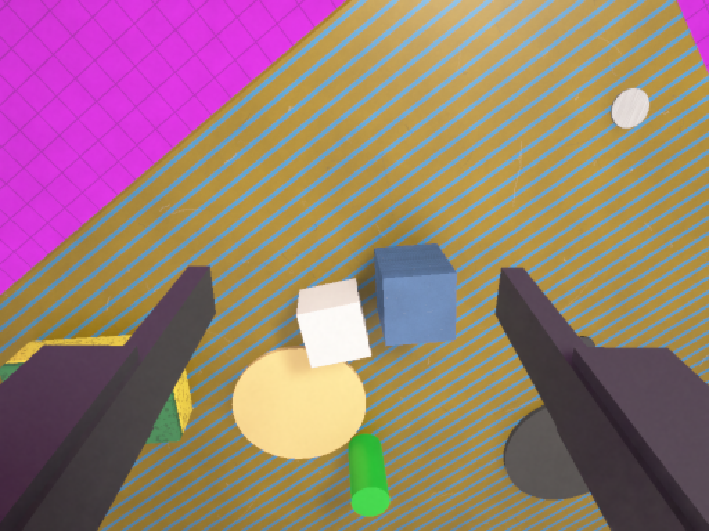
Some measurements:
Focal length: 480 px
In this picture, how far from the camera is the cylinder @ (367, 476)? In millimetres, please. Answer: 325
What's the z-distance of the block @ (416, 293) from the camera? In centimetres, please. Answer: 26.8
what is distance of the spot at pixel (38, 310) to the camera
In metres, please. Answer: 0.314
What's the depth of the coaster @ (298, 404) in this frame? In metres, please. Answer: 0.346
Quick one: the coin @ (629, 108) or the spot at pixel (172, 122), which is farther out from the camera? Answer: spot at pixel (172, 122)
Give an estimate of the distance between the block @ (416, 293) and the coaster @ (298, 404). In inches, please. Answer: 5.4
